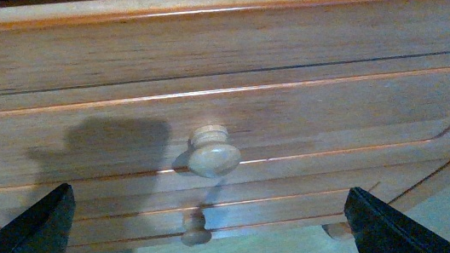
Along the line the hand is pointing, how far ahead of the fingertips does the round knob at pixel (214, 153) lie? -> 2.8 cm
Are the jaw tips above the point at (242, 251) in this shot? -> yes
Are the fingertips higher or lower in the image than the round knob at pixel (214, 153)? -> lower
